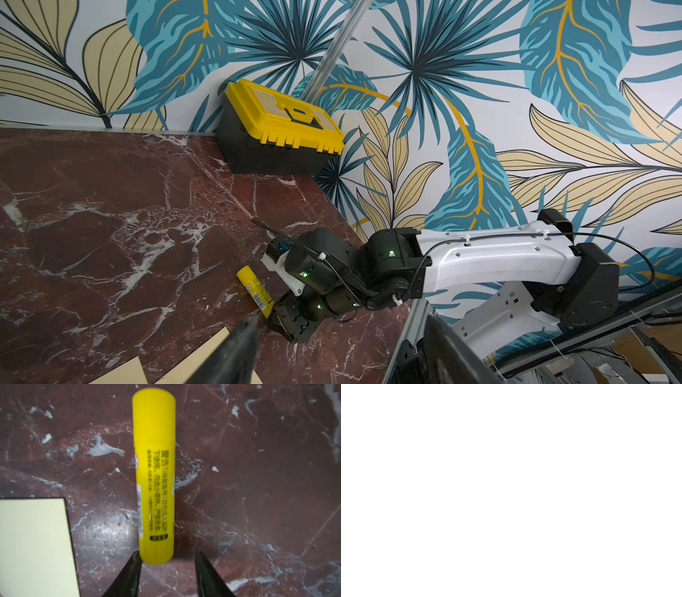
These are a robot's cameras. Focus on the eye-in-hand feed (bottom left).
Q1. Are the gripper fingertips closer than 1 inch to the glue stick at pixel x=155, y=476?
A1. Nope.

